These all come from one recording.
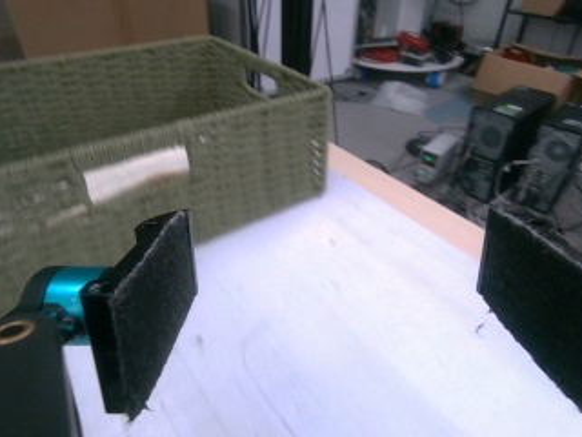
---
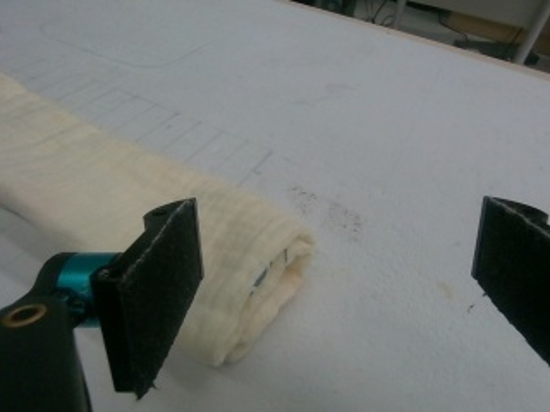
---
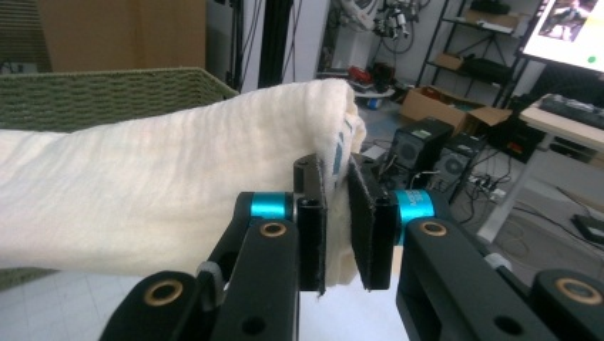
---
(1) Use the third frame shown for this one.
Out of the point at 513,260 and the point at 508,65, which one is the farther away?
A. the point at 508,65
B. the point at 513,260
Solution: A
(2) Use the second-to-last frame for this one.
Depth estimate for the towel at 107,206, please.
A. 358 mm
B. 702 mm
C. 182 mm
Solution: C
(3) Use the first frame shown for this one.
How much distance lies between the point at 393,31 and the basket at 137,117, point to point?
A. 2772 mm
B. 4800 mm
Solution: A
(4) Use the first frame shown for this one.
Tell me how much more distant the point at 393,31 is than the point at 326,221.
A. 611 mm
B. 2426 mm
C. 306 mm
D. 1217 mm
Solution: B
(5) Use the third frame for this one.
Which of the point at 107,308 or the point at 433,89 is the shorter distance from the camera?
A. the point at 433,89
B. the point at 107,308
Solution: B
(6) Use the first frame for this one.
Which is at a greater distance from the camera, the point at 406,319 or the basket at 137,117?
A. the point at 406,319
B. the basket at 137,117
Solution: B
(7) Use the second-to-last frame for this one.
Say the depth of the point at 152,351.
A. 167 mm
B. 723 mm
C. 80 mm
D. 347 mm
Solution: C
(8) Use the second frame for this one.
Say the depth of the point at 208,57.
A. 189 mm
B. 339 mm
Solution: B
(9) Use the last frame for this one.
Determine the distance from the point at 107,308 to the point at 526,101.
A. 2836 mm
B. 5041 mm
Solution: A
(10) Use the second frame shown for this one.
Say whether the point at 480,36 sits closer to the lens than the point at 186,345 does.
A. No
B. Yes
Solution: A
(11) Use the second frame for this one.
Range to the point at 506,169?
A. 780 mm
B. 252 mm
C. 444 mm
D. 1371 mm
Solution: B
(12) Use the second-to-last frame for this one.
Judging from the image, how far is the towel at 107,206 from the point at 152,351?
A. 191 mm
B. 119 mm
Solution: B
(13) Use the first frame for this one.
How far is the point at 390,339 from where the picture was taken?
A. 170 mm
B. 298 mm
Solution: B
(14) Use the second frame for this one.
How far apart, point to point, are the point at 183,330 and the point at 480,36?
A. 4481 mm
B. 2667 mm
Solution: B
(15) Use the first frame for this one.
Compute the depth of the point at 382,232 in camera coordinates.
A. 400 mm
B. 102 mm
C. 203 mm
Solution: A
